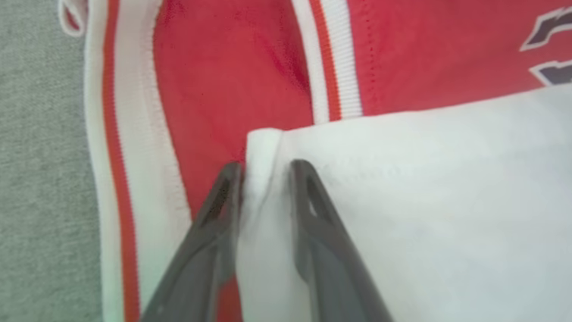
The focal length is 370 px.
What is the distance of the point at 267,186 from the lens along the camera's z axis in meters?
0.10

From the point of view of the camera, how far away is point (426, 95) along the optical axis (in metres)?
0.11

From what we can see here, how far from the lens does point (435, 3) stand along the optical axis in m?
0.11

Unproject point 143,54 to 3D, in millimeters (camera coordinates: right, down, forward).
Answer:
(-40, -30, 100)

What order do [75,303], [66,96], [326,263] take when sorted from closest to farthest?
[326,263] → [75,303] → [66,96]

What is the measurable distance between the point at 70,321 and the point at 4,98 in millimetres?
74

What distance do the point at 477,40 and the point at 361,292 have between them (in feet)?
0.28

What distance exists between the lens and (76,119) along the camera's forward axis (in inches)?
4.27

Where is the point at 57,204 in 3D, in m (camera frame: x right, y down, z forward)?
(-0.065, 0.012, 0.099)

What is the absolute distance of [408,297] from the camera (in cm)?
8.9

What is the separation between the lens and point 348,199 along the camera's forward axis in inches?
3.81

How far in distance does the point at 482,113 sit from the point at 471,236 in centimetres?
3.7

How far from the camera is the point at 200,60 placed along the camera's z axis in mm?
105

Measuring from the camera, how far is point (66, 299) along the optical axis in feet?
0.30

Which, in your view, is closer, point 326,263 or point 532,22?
point 326,263

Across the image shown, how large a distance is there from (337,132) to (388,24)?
1.32 inches

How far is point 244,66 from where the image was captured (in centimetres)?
10.6

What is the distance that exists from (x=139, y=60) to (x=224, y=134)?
32mm

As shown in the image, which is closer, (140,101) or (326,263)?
(326,263)

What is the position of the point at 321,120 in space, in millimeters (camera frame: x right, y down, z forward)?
(10, -11, 104)

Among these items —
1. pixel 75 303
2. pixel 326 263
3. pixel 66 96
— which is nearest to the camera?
pixel 326 263

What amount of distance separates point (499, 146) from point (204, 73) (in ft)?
0.28
